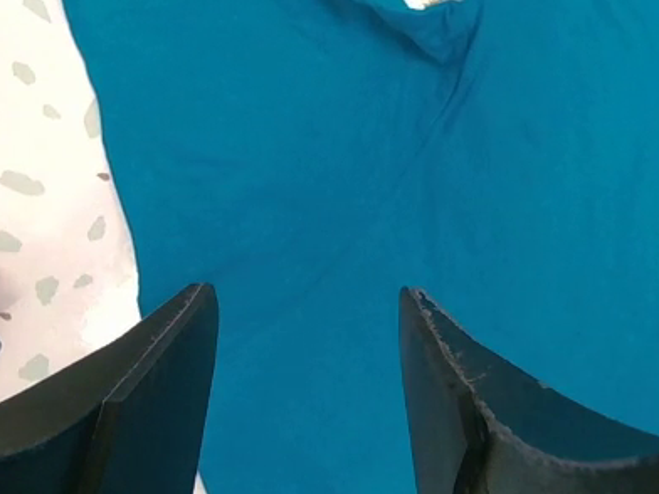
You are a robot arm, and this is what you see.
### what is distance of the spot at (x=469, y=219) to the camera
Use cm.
That's 29.5 cm.

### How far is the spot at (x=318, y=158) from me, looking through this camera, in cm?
Approximately 28.7 cm.

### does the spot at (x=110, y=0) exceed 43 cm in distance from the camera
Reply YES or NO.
NO

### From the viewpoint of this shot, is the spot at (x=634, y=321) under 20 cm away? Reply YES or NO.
NO

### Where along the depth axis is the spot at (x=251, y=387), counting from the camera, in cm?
29.4 cm, roughly.

